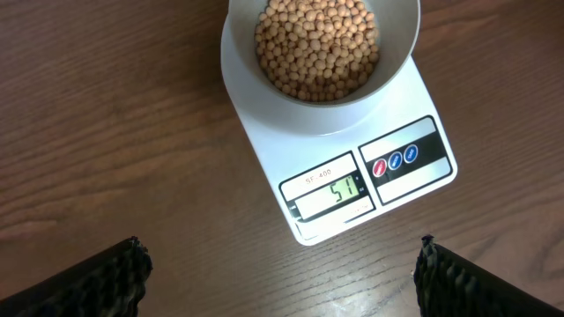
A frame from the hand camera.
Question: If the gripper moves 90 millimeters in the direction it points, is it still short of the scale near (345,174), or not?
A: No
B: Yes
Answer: B: Yes

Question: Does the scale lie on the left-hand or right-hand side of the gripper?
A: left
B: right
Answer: B: right

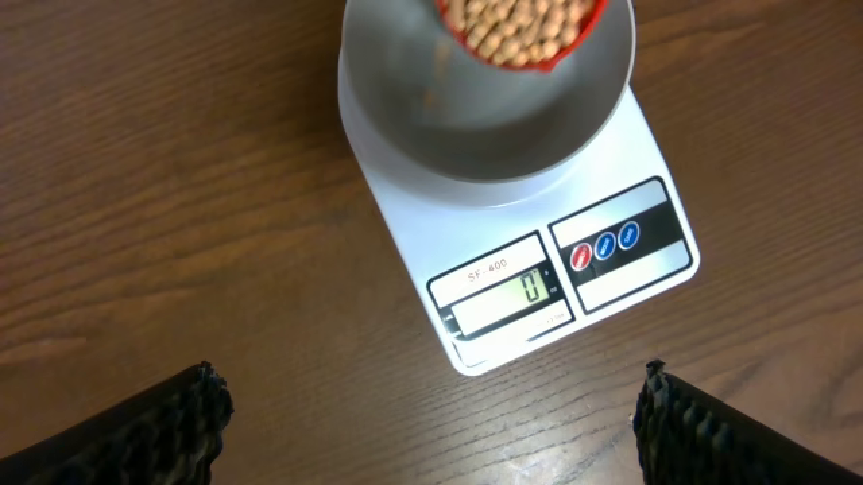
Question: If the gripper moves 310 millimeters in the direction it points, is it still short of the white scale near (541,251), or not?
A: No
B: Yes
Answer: A: No

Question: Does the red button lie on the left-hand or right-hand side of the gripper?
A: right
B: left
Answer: A: right

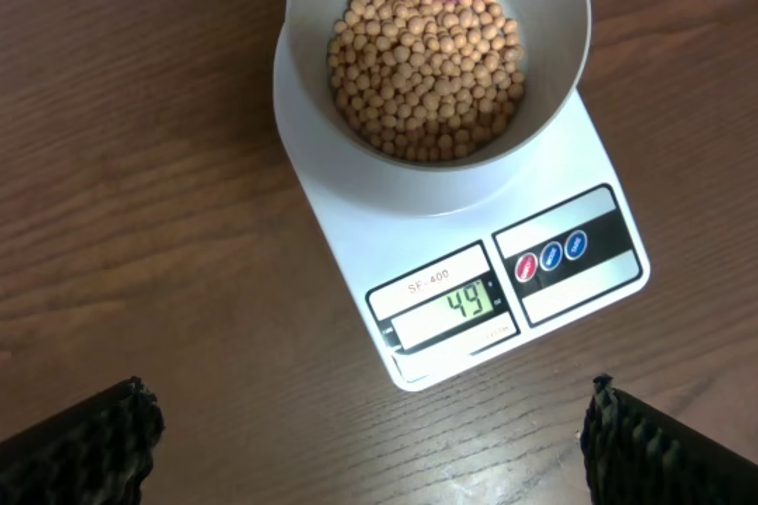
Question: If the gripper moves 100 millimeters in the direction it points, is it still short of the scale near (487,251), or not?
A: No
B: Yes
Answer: B: Yes

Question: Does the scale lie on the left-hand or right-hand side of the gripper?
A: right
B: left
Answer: A: right

